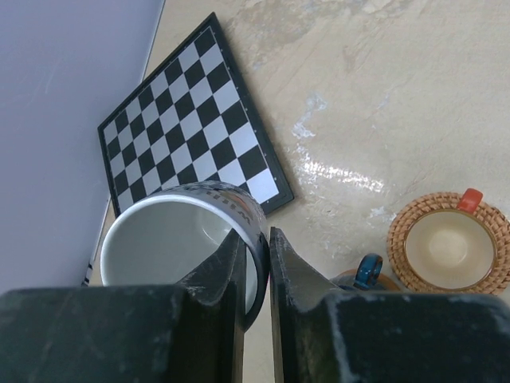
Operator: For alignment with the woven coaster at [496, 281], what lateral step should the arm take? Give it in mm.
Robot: Just about 207 millimeters right.
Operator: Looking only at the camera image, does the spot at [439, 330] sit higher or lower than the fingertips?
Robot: The spot at [439, 330] is lower in the camera image.
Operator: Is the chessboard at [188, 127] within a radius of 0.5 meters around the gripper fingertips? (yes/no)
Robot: yes
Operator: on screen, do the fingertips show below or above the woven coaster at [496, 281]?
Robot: The fingertips appear above the woven coaster at [496, 281] in the camera image.
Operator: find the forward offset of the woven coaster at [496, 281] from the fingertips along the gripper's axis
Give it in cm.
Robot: Roughly 3.4 centimeters ahead of the tips.
